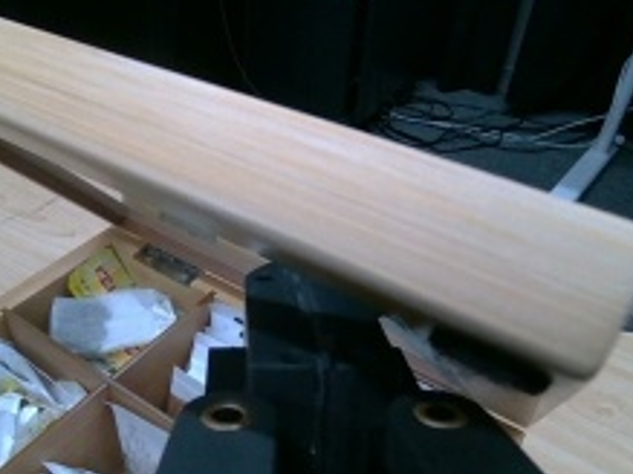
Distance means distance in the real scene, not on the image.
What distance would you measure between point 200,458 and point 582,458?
32.6cm

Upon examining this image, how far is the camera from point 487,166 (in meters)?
1.98

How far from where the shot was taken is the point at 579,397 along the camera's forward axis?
37.1cm

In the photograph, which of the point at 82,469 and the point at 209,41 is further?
the point at 209,41

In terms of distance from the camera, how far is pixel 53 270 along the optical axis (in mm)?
303

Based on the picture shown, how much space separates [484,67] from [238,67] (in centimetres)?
100.4

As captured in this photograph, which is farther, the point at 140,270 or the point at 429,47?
the point at 429,47

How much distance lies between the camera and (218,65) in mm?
1746

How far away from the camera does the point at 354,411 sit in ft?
0.25

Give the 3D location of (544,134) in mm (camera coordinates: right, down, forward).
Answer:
(735, -332, 2158)

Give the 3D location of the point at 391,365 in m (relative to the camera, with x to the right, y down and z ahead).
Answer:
(0.009, 0.017, 0.082)

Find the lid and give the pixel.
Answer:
(212, 166)

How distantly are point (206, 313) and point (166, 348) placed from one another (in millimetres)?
28

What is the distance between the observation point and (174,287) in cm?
31.0

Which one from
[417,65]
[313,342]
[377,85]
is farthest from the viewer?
[417,65]

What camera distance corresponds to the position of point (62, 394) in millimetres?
256

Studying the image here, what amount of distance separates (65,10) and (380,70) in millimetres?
1026

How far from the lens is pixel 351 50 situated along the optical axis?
5.780ft
